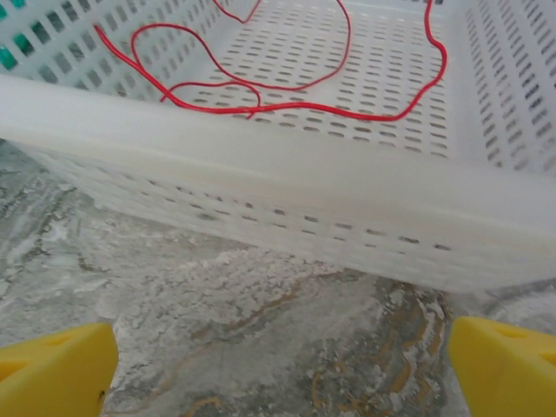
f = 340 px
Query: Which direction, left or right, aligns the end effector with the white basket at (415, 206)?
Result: right
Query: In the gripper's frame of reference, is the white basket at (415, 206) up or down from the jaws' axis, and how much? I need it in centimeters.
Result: up by 4.7 centimetres
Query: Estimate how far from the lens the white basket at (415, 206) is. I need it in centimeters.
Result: approx. 5.9 centimetres
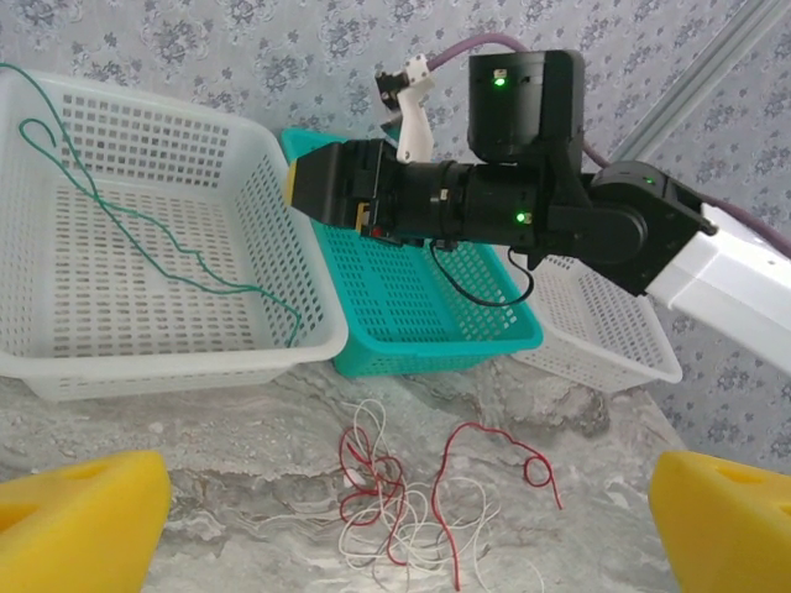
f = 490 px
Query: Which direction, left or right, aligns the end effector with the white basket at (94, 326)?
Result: left
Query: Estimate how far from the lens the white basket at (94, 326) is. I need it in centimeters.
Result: approx. 42.9 centimetres
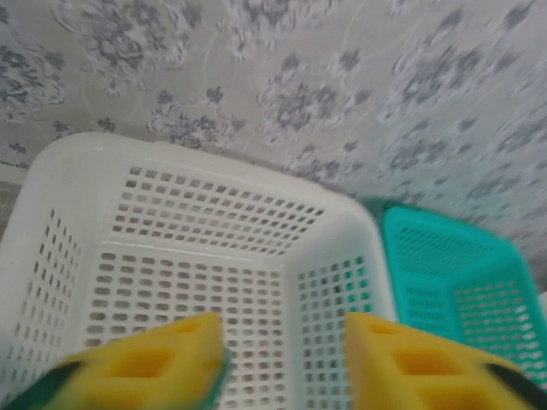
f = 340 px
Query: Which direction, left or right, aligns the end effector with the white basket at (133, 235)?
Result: left
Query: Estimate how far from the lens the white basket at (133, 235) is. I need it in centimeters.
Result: approx. 27.9 centimetres
